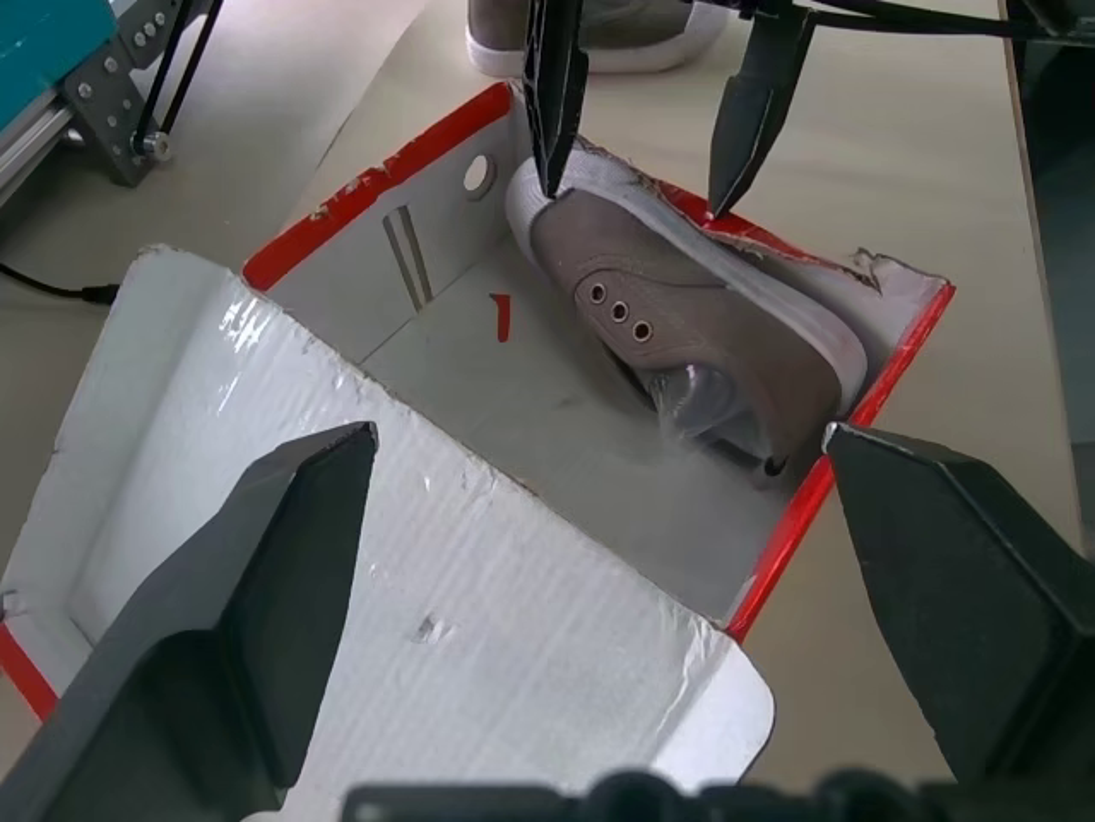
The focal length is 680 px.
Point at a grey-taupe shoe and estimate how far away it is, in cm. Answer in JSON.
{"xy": [743, 360], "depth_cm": 23.0}
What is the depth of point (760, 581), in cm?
16.4
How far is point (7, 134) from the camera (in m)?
0.30
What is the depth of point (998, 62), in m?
0.41
